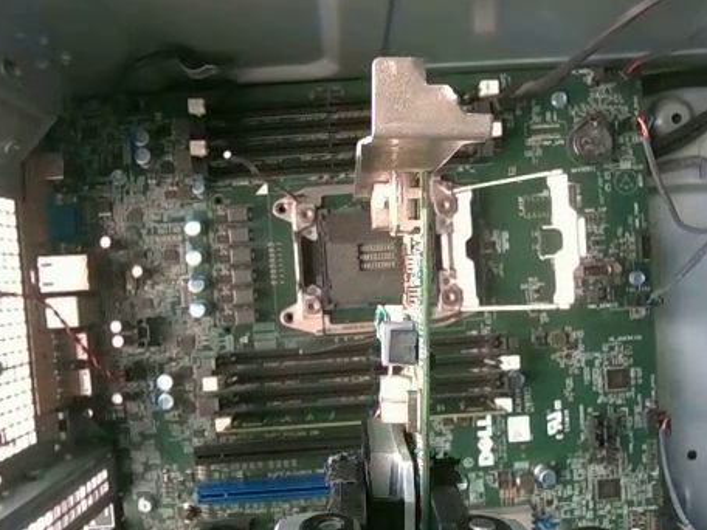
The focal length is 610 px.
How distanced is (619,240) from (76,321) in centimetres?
27.3

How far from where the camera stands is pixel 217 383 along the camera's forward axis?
0.30 metres

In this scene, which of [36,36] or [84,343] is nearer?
[36,36]

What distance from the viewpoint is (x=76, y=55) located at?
0.889 feet

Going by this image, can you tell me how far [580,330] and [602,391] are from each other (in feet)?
0.11

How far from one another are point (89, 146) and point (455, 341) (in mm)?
213

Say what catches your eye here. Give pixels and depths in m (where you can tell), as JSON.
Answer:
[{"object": "open processor socket", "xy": [362, 256], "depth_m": 0.313}, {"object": "gpu", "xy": [399, 366]}, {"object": "motherboard", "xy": [563, 389], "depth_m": 0.314}]

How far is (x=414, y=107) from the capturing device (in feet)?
0.40

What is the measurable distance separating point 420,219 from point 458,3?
145 mm

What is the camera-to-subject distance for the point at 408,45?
0.28 meters

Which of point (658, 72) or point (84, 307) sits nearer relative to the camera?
point (84, 307)

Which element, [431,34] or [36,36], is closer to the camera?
[36,36]

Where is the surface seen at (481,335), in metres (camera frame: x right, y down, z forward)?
(0.066, 0.036, 0.310)

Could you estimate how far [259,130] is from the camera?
1.033 ft

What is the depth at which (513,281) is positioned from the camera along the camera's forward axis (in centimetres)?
31.5

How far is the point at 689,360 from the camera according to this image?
334 millimetres

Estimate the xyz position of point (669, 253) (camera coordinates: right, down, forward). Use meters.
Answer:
(0.170, -0.006, 0.326)

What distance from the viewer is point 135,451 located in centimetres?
31.3
